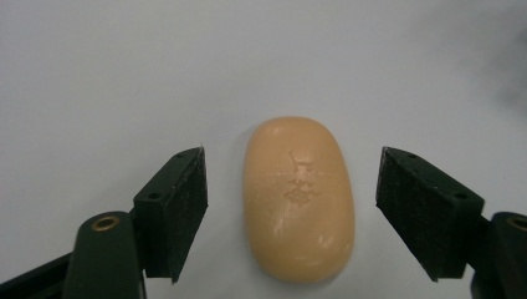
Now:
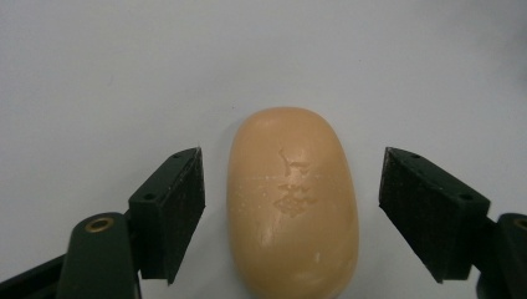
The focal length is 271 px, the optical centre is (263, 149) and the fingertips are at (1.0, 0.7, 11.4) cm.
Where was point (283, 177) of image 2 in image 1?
[292, 174]
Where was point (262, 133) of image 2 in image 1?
[273, 137]
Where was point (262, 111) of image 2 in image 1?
[273, 119]
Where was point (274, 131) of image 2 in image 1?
[283, 136]
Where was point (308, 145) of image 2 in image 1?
[313, 148]
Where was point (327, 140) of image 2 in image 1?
[329, 144]
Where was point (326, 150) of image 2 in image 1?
[328, 152]
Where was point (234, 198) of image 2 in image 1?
[250, 191]
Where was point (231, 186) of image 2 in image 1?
[247, 181]
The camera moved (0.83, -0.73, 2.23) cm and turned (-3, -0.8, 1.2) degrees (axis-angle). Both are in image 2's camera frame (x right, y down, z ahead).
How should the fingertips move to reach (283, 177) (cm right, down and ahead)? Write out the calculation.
Match in image 1: (292, 174)
Lens distortion: small
Corrected for the turn = (292, 174) rotated by (3, 0.8, -1.2) degrees = (296, 159)
Disparity in y = 159 − 177 = -18 px
Pixels from centre = 159 − 149 = 10 px
Depth = (focal length × move down − pixels from centre × move ahead) / disparity = (271 × (-0.73) − 10 × 2.23) / (-18) = (-197.83 − 22.3) / (-18) = -220.13 / (-18) = 12.2 cm
Right of the camera = (x − centre x) × depth / focal length = (283 − 263) × 12.2 / 271 = 0.9 cm
Down from the camera = (y − centre y) × depth / focal length = (177 − 149) × 12.2 / 271 = 1.3 cm
From the fingertips = (right, down, depth) − fingertips = (0.9, 1.3, 12.2) − (1.0, 0.7, 11.4) = (-0.1, 0.6, 0.8) cm
Would the fingertips close on that exact spot? maybe
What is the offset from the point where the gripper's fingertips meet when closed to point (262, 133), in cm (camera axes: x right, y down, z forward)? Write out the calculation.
Match in image 1: (273, 137)
Lens distortion: small
Corrected for the turn = (273, 137) rotated by (3, 0.8, -1.2) degrees = (276, 122)
Disparity in x = 276 − 262 = 14 px
Pixels from centre = 276 − 263 = 13 px
Depth = (focal length × move right − pixels from centre × move ahead) / disparity = (271 × 0.83 − 13 × 2.23) / 14 = (224.93 − 28.99) / 14 = 195.94 / 14 = 14.0 cm
Right of the camera = (x − centre x) × depth / focal length = (262 − 263) × 14.0 / 271 = -0.1 cm
Down from the camera = (y − centre y) × depth / focal length = (133 − 149) × 14.0 / 271 = -0.8 cm
From the fingertips = (right, down, depth) − fingertips = (-0.1, -0.8, 14.0) − (1.0, 0.7, 11.4) = (-1.1, -1.5, 2.6) cm
Would the fingertips close on that exact spot? no
